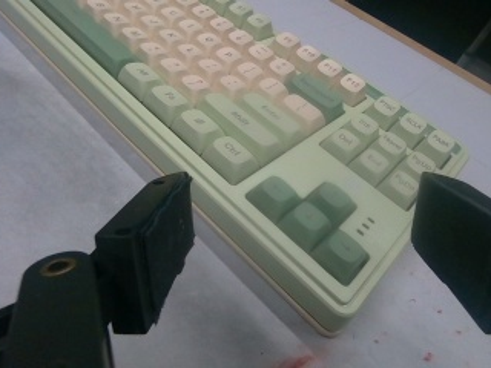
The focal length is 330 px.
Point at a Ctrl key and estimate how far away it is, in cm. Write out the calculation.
Position in the image: (229, 157)
Edges: (213, 142), (246, 176)
Size in pixels = √((246 - 213)² + (176 - 142)²) = 47 px
Physical size ≈ 2.2 cm
Depth = focal length · physical size / size in pixels = 330 · 2.2 / 47 = 15.4 cm
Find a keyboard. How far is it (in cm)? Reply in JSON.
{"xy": [247, 111], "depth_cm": 17.9}
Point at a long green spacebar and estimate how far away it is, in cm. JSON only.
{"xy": [106, 49], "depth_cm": 18.0}
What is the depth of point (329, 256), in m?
0.132
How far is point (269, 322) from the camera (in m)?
0.135
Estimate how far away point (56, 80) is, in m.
0.195
